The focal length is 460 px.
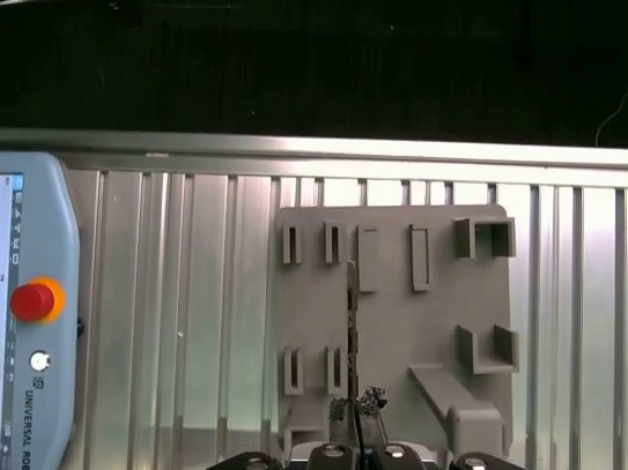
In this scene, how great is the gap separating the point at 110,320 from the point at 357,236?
236 mm

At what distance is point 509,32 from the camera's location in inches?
47.93

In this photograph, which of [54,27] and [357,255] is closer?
[357,255]

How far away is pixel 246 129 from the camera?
123.0cm

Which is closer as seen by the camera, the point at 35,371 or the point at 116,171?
the point at 35,371

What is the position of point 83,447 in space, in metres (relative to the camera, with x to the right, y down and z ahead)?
(-0.207, 0.191, 0.416)

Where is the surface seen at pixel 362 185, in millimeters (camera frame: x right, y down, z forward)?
(45, -46, 418)

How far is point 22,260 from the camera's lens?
0.38 metres

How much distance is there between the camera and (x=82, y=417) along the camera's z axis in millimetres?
417

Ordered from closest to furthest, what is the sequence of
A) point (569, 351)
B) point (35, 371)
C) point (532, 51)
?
1. point (35, 371)
2. point (569, 351)
3. point (532, 51)

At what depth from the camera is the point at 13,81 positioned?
1253 mm

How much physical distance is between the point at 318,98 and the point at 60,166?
921mm

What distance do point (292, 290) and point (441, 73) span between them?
1014 millimetres

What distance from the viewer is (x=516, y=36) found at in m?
1.22

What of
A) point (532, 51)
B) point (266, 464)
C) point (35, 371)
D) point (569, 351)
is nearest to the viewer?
point (266, 464)

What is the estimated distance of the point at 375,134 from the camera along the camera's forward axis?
4.010 feet

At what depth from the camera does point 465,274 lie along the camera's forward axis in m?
0.41

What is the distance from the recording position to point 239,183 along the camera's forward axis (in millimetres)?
417

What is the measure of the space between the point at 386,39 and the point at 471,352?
1062mm

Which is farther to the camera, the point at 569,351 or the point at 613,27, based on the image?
the point at 613,27

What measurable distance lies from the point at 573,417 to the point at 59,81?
1.38 m

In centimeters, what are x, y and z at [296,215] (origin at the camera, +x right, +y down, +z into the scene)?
(-1.5, -1.8, 40.9)

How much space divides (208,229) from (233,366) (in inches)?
4.94
